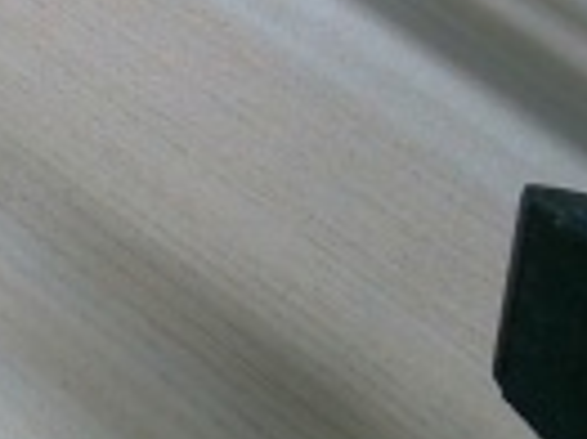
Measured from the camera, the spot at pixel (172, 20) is 0.151 m away.
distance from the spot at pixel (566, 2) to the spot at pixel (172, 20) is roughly 0.057 m
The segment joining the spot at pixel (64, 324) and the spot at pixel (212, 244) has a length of 0.025 m.
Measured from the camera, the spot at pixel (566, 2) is 0.154 m away.
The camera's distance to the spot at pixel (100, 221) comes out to 0.146 m.
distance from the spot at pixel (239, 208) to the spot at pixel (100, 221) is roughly 0.021 m
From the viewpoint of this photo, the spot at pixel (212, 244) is 0.147 m away.
